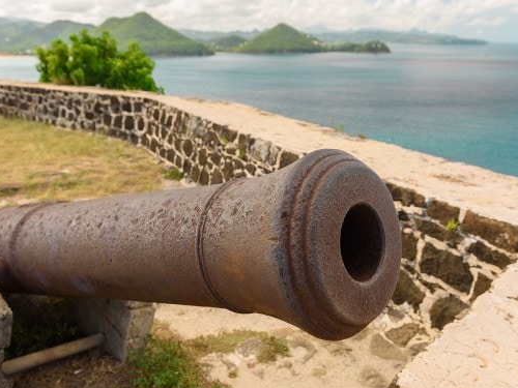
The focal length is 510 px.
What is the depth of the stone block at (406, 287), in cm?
428.5
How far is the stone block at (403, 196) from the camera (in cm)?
421.5
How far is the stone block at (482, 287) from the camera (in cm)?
369.7
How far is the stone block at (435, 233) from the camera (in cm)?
395.5
